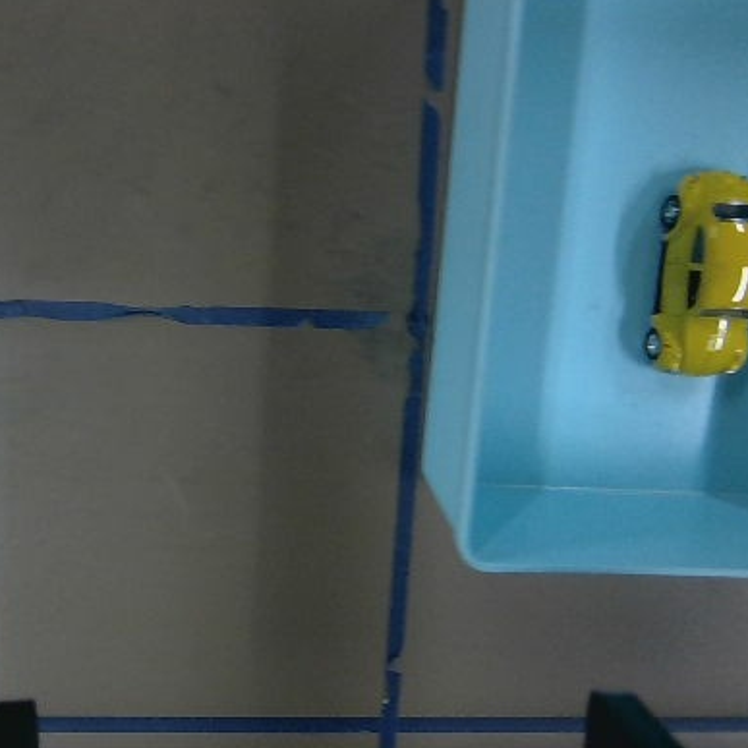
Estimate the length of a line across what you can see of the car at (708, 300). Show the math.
True span ≈ 10.6 cm
Endpoints: (700, 376), (724, 171)
Span in pixels = √((724 - 700)² + (376 - 171)²) = 206 px
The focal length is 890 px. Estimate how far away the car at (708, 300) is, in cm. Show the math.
Depth = focal length × true span / span in pixels = 890 × 10.6 / 206 = 45.8 cm
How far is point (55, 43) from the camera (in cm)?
44.4
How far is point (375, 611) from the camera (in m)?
0.519
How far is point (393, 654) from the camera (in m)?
0.525
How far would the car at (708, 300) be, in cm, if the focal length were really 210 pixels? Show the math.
Depth = focal length × true span / span in pixels = 210 × 10.6 / 206 = 10.8 cm
